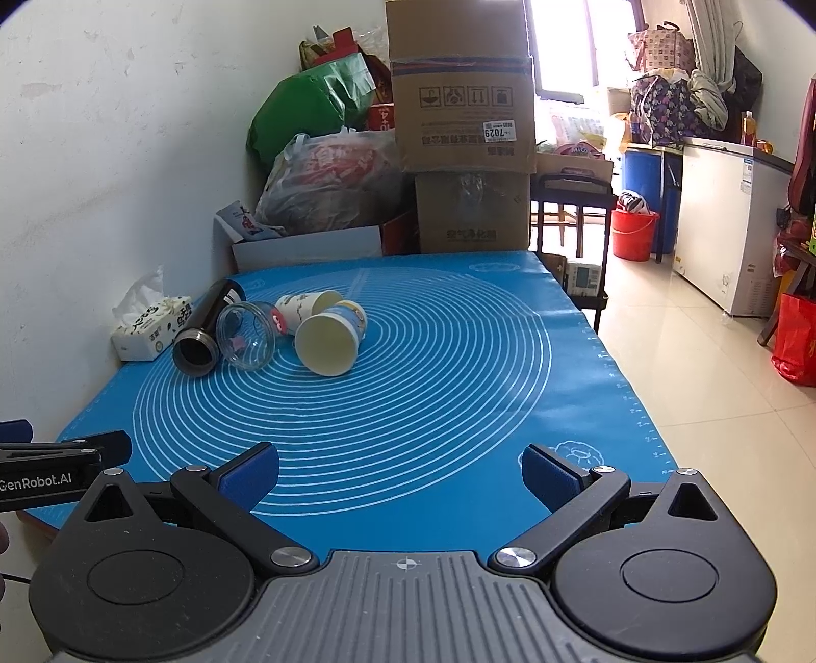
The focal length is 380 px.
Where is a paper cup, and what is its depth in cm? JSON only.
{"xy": [327, 339], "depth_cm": 39.6}
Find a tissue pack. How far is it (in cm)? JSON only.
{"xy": [140, 341], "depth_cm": 46.7}
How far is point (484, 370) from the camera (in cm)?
39.7
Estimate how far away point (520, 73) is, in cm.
52.3
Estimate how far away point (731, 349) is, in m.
1.16
